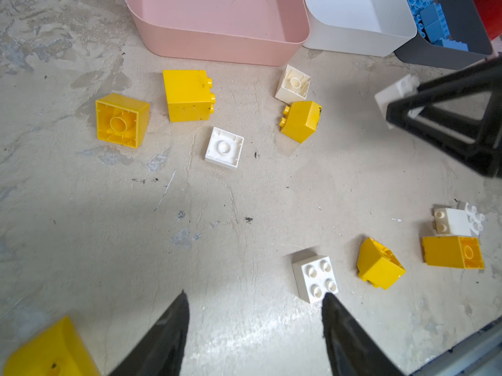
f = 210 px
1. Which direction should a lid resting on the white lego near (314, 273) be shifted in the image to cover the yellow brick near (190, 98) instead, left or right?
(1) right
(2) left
2
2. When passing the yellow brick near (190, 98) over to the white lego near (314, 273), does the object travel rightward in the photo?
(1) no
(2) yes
2
